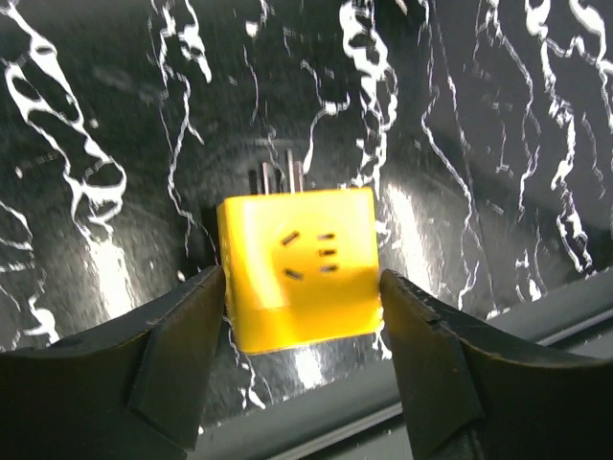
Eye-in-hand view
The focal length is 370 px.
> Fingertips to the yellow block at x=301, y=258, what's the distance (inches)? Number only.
0.4
